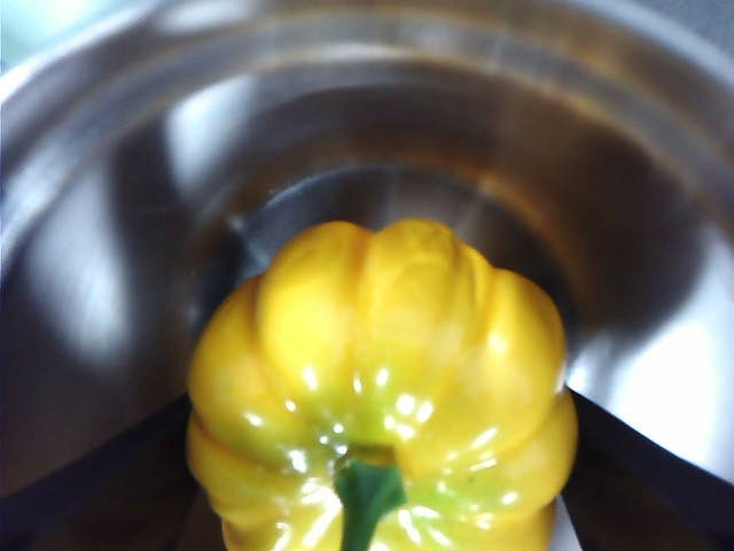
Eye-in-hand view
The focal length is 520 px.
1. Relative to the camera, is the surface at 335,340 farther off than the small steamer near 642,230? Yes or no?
no
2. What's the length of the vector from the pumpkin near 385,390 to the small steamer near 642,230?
8.6 cm
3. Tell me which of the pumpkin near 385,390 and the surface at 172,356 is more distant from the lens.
the surface at 172,356
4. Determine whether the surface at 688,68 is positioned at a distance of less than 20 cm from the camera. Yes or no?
yes
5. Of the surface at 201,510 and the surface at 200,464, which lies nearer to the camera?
the surface at 200,464
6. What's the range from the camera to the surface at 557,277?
14.3 cm
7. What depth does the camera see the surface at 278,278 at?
8.7 cm
